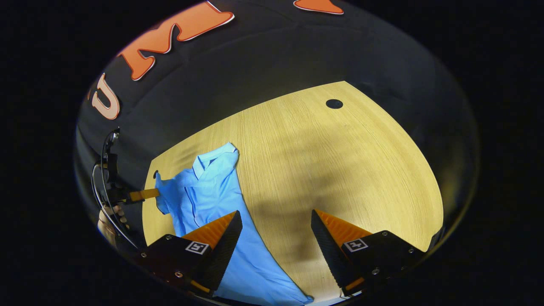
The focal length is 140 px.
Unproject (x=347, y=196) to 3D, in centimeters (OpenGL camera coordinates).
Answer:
(14.2, -8.8, -22.3)

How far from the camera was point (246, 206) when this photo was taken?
0.930 feet

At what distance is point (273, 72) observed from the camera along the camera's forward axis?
1.199 ft

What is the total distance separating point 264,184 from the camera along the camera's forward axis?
30.2cm

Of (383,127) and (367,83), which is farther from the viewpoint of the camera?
(367,83)

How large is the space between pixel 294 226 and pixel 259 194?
11.4cm

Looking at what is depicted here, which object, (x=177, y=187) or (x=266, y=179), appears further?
(x=177, y=187)

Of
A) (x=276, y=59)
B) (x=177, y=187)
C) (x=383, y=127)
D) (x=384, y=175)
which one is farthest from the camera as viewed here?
(x=177, y=187)

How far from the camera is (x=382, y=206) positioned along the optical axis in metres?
0.179

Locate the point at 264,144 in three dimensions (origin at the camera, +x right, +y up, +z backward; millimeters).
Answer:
(-22, 37, -371)

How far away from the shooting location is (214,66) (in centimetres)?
28.9

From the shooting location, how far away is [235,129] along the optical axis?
18.11 inches

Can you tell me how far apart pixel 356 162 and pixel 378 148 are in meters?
0.074

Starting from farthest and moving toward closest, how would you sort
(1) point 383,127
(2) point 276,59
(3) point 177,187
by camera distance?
(3) point 177,187, (2) point 276,59, (1) point 383,127

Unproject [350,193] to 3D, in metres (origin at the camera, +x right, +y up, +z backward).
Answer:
(0.150, -0.081, -0.223)

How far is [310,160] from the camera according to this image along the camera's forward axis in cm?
29.6

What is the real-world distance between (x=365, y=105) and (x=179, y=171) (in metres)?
0.726

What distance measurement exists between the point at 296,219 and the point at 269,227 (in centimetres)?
5.8

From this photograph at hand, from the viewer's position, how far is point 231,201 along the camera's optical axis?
297 millimetres

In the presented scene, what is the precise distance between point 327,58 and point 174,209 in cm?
75.0

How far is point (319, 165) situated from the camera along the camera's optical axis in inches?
11.05

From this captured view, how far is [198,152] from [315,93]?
1.652 feet

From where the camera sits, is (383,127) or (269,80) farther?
(269,80)
